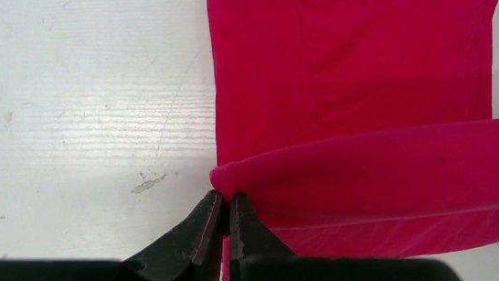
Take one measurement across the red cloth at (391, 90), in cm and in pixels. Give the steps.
Physical size ≈ 23.2 cm
Endpoints: (218, 96), (491, 88)
Apparent size = sqrt((491 - 218)^2 + (96 - 88)^2) = 273 px
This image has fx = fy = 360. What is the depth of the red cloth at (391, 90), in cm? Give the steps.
Depth = focal length * physical size / apparent size = 360 * 23.2 / 273 = 30.6 cm
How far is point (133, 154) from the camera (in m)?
0.273
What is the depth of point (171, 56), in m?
0.275
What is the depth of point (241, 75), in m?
0.274
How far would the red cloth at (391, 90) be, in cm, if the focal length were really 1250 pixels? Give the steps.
Depth = focal length * physical size / apparent size = 1250 * 23.2 / 273 = 106.2 cm
